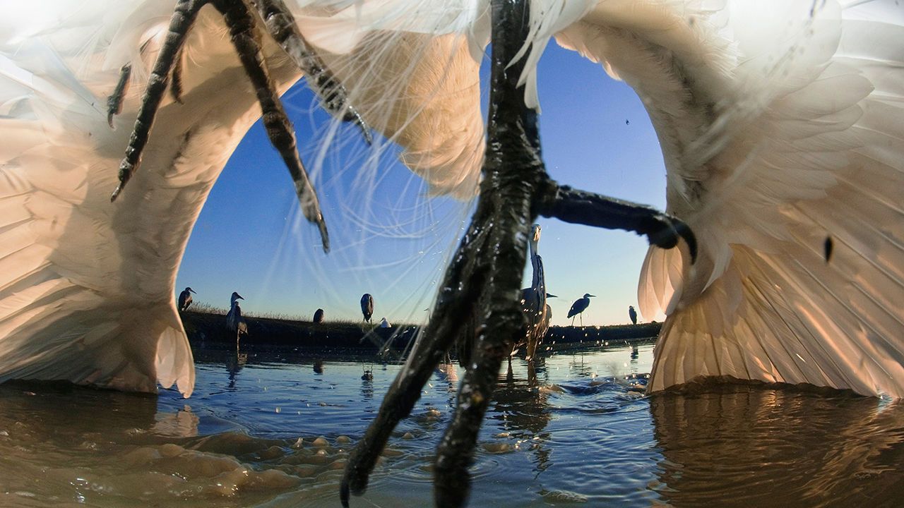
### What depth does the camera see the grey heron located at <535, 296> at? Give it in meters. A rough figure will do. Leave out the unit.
4.90

